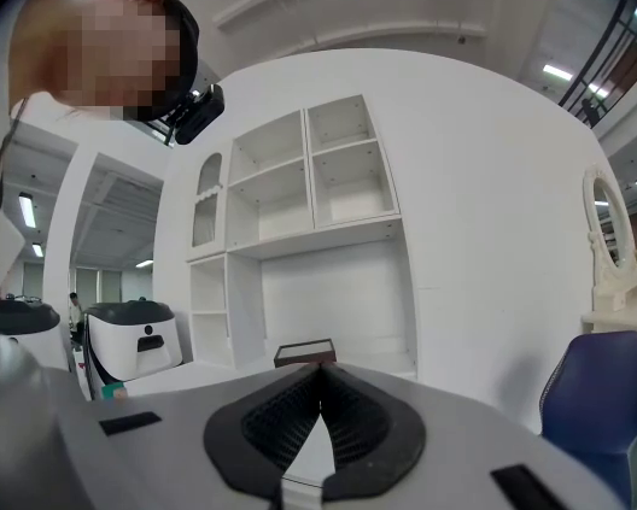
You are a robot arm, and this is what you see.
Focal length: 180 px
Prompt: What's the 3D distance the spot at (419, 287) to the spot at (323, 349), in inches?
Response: 17.6 inches

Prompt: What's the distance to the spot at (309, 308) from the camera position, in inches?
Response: 32.0 inches

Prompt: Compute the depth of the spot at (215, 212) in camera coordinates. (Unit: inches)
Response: 30.5 inches

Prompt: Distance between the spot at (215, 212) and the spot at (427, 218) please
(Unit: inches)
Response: 36.9 inches

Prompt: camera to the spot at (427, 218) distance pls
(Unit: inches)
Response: 27.7 inches

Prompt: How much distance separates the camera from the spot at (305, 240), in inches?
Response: 27.1 inches

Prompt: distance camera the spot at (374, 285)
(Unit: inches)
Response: 29.2 inches

